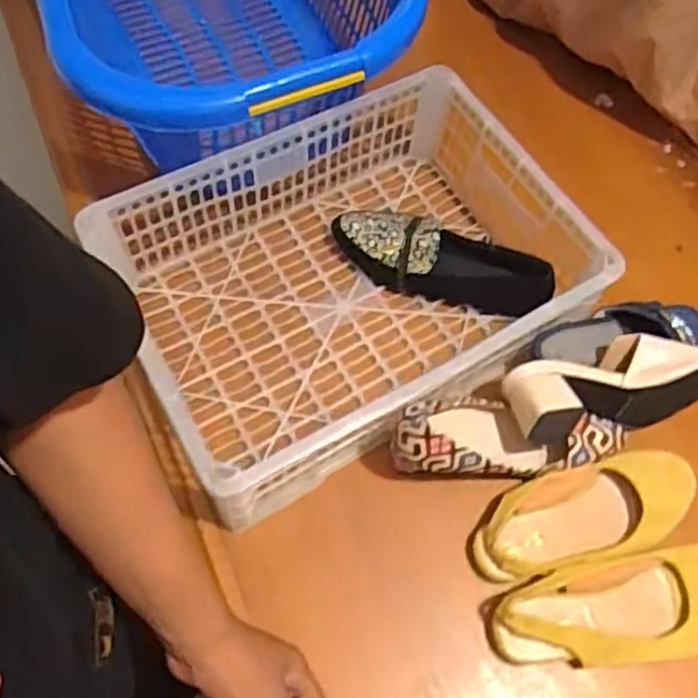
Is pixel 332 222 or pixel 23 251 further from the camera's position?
pixel 332 222

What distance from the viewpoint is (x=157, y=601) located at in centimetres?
51.9

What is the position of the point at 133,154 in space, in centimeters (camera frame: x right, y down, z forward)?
(-27.3, -24.9, 88.8)

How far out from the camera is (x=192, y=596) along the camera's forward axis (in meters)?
0.52

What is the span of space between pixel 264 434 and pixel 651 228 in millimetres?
522

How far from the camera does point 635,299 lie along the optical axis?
0.82 m

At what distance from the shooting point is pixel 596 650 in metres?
0.67

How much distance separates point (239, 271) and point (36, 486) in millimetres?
403

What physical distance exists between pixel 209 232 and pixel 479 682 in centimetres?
53.5

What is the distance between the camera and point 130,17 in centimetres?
101.7

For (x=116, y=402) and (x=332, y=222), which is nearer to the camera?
(x=116, y=402)

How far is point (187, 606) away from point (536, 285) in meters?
0.47

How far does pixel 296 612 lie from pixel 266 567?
0.05 m

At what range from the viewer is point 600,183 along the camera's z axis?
2.890 feet

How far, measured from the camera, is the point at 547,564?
0.69 metres

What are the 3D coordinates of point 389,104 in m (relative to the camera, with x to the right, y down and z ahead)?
(0.044, -0.278, 0.786)

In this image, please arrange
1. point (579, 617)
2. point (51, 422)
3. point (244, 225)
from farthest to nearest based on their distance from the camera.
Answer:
point (244, 225) > point (579, 617) > point (51, 422)

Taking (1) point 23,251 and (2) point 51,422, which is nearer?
(1) point 23,251

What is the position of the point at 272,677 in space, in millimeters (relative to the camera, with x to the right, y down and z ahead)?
(-57, 237, 561)

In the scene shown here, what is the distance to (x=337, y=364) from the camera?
2.546 feet

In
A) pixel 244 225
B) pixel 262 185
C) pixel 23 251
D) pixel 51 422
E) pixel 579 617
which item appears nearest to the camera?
pixel 23 251

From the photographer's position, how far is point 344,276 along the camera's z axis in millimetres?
824

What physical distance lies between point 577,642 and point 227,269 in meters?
0.51
